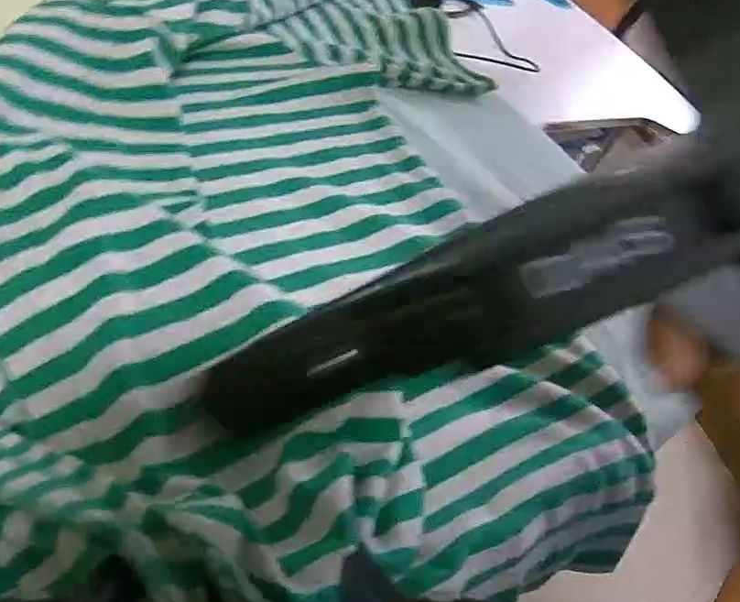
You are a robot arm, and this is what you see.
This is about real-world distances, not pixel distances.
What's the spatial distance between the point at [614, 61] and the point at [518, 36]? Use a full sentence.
The segment joining the point at [614, 61] and the point at [518, 36] has a length of 22.8 cm.
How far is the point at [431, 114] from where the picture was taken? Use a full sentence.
The point at [431, 114] appears at a camera distance of 44.3 cm.
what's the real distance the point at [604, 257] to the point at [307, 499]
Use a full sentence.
The distance separating the point at [604, 257] and the point at [307, 499] is roughly 14.4 cm.
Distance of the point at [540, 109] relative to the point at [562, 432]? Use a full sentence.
Measured point to point, the point at [562, 432] and the point at [540, 109] are 64.0 cm apart.
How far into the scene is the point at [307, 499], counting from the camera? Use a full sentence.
Along the camera's viewing axis, the point at [307, 499] is 21.9 cm out.
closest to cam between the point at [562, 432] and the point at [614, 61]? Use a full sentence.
Of the point at [562, 432] and the point at [614, 61], the camera is closer to the point at [562, 432].
